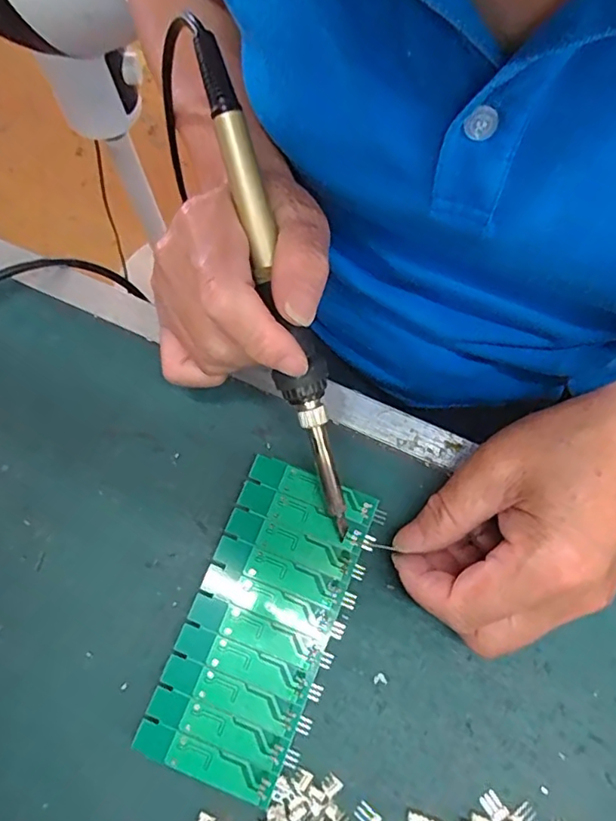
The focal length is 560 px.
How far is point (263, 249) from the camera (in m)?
0.224
